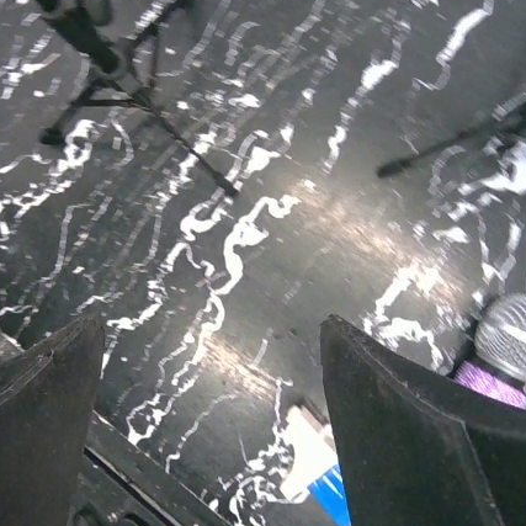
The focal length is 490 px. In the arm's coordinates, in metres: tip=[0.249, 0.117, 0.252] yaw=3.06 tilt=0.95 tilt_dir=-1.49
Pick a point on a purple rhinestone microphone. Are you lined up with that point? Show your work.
Purple rhinestone microphone: at (522, 338)
Spot straight below the gripper: (280, 308)
Offset right in the picture ≈ 0.156 m
Offset up in the picture ≈ -0.017 m
Picture right, in the arm's axes = (cos(yaw), sin(yaw)) = (cos(3.06), sin(3.06)) = (-0.997, 0.082)
Picture up, in the arm's axes = (-sin(yaw), cos(yaw)) = (-0.082, -0.997)
Move = offset right × picture right + offset up × picture up = 0.156 × (-0.997, 0.082) + (-0.017) × (-0.082, -0.997) = (-0.154, 0.030) m
Target = tip + move = (0.249, 0.117) + (-0.154, 0.030) = (0.095, 0.147) m
Length of the move = √((-0.154)² + 0.030²) = 0.157 m
Lined up (within 0.02 m)? 0.157 ≥ 0.02, so no
